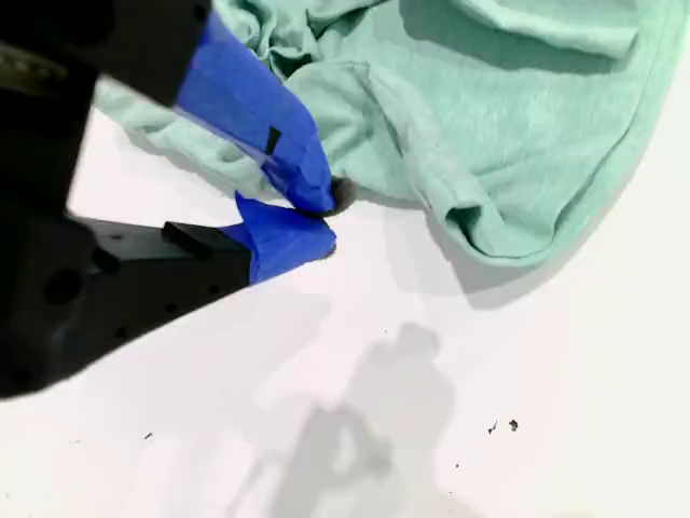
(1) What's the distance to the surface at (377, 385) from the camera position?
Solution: It's roughly 7.1 inches from the lens.
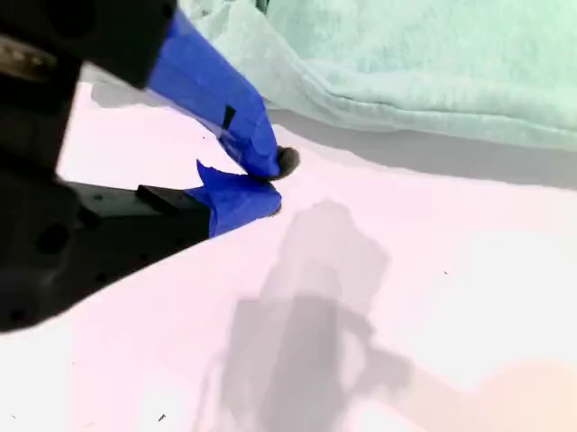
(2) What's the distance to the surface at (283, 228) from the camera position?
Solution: It's roughly 5.8 inches from the lens.
